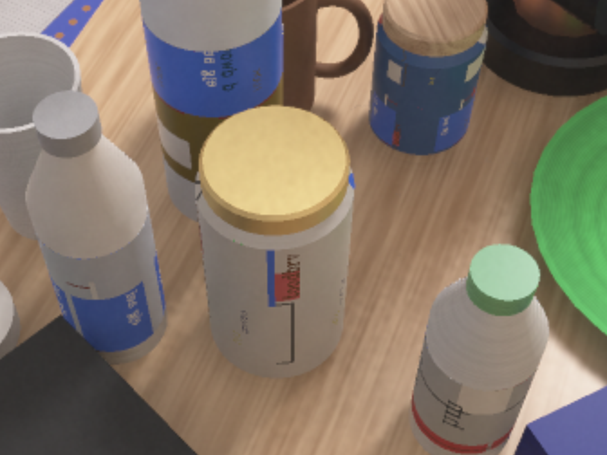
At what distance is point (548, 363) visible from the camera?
0.600m

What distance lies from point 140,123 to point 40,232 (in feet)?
0.712

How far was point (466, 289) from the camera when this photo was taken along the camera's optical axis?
0.471 metres

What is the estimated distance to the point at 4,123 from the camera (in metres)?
0.633

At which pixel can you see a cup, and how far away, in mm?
[6, 100], 624 mm

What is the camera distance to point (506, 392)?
0.497m

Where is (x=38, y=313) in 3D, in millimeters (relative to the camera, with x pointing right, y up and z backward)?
(-160, -52, -615)

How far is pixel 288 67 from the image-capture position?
26.00 inches

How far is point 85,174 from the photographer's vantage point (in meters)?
0.481

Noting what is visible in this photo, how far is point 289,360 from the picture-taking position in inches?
22.43

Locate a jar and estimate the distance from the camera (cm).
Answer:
(275, 237), 48.4 cm

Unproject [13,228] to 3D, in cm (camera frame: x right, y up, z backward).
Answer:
(-18.5, 0.0, -65.2)

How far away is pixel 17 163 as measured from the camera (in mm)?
574
